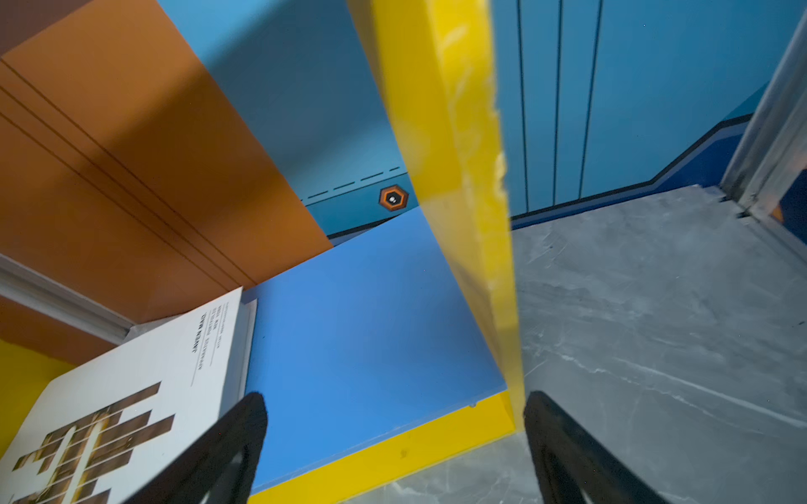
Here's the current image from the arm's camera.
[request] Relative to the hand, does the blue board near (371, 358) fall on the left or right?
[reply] left
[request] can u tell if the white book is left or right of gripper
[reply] left
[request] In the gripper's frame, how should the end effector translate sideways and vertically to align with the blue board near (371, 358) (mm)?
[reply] 17 mm left, 99 mm down
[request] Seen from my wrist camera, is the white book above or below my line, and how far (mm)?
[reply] 162 mm down
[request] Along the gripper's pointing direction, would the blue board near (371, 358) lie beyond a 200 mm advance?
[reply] no
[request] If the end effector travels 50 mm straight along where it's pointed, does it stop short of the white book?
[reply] yes
